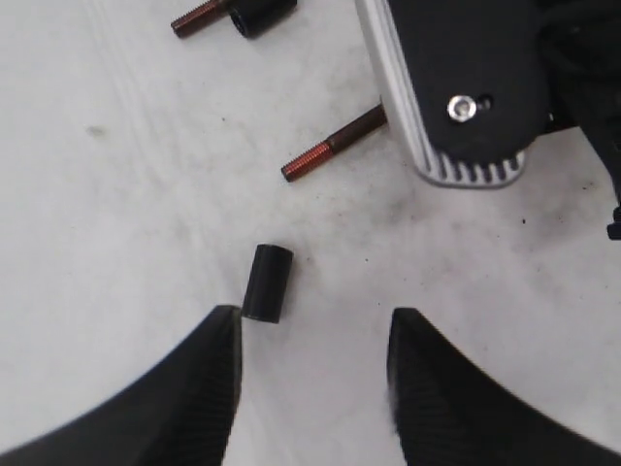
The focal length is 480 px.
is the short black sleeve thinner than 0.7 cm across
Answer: no
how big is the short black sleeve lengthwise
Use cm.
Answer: It's 3.4 cm long.
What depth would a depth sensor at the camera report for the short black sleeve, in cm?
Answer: Close to 21.3 cm.
